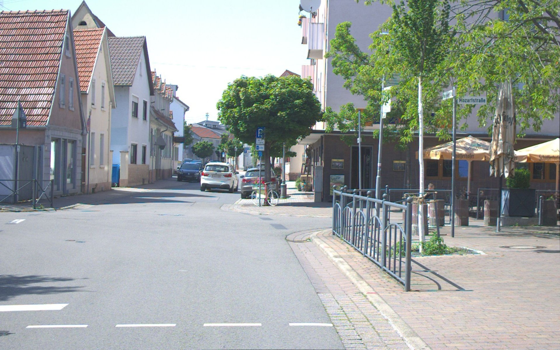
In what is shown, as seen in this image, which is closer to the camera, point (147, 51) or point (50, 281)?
point (50, 281)

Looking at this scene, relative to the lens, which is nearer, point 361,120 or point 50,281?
point 50,281

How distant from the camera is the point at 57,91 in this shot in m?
38.7

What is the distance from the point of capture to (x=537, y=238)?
19.7m

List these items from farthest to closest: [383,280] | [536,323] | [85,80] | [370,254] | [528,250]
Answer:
1. [85,80]
2. [528,250]
3. [370,254]
4. [383,280]
5. [536,323]

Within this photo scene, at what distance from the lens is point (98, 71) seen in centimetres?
4579

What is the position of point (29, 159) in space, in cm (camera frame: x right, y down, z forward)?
(-857, -43, 3442)

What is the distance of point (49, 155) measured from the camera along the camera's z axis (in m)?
37.5

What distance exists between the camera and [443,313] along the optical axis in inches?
376

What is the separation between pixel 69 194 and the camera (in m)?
40.2

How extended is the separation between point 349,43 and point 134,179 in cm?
2440

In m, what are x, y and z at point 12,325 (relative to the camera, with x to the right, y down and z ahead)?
(-2.37, 1.37, 8.95)

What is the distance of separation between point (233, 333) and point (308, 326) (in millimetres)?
791

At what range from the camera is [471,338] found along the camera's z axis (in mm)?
8192

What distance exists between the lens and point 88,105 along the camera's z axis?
43.6m

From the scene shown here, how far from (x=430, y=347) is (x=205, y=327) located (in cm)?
205

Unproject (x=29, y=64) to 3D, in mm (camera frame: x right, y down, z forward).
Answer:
(-9948, -4224, 39902)

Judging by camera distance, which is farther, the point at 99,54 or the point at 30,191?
the point at 99,54

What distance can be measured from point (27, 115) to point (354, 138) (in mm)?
11447

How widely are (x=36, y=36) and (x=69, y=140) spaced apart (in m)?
4.46

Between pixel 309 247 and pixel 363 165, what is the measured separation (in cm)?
2550

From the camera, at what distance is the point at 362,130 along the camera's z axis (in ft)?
131

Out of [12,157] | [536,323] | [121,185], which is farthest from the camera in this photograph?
[121,185]
